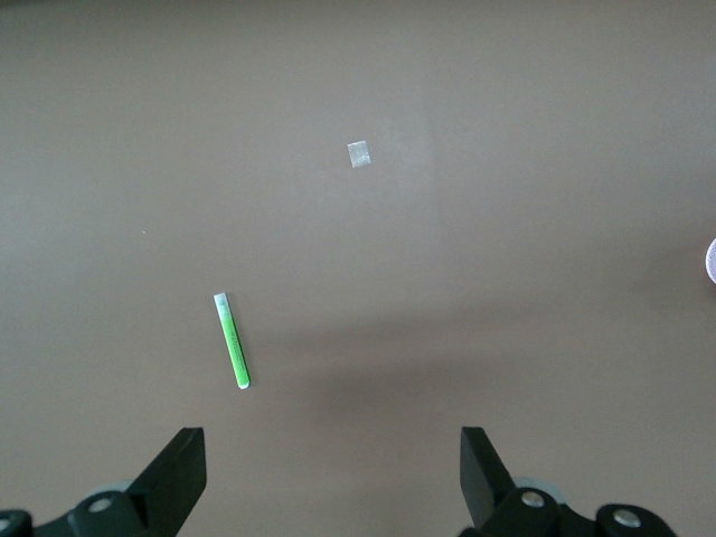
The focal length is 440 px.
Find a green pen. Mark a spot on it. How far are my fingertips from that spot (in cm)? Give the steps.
Where the fingertips would meet: pixel (334, 437), depth ≈ 16.4 cm
Green pen: pixel (219, 299), depth ≈ 57.5 cm
Forward = object depth - fingertip depth = 57.5 - 16.4 = 41.1 cm
Right of the fingertips ≈ -17.8 cm
Down from the fingertips ≈ -2.8 cm
Distance = √(forward² + right² + down²) = √(41.1² + (-17.8)² + (-2.8)²) = 44.9 cm
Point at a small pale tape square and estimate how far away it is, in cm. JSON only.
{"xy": [359, 153], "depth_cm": 55.1}
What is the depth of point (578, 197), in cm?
54.3
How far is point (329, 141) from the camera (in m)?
0.551
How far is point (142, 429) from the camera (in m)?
0.604
